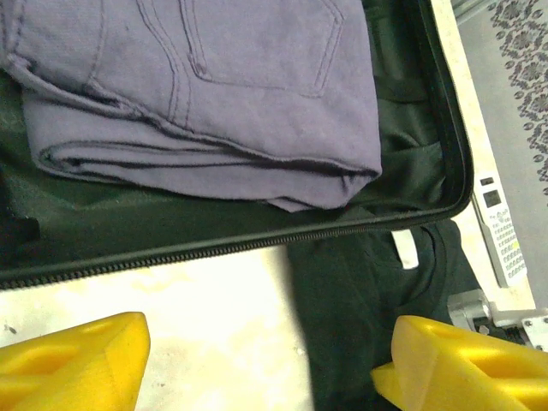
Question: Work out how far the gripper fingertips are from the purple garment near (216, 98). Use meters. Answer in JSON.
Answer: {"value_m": 0.146}

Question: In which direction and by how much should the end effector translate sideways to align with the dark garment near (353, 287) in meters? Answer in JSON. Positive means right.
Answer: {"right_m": 0.071}

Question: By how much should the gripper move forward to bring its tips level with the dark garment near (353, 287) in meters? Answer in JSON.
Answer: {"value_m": 0.164}

